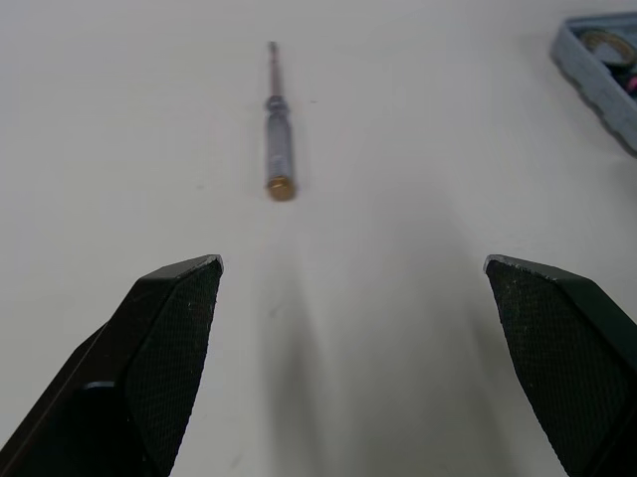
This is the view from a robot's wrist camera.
Of the surface at (390, 272) and the surface at (195, 298), the lower depth value goes to the surface at (195, 298).
The image puts the surface at (257, 219) at a depth of 199 millimetres.
The range from the camera to the surface at (561, 346) is 71 millimetres.
The camera is separated from the surface at (348, 414) by 154 millimetres.
Between the surface at (292, 80) and the surface at (498, 285), the lens is nearest to the surface at (498, 285).
Measured in 3D, the distance from the surface at (292, 80) to the surface at (498, 285) is 204 millimetres.
